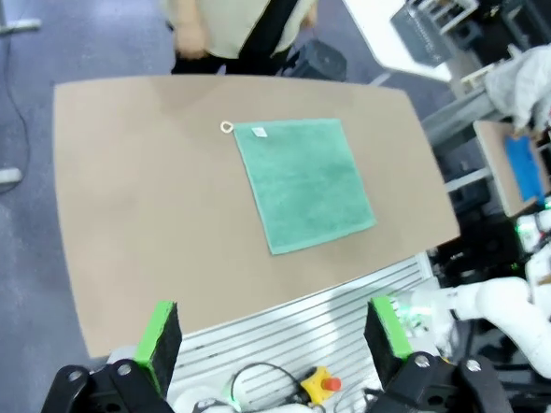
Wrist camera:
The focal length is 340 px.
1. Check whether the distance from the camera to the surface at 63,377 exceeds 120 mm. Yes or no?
no
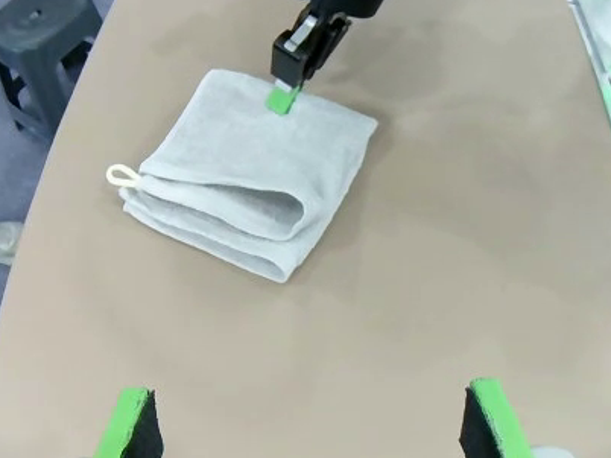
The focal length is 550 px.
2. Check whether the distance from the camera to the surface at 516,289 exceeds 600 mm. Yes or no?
no
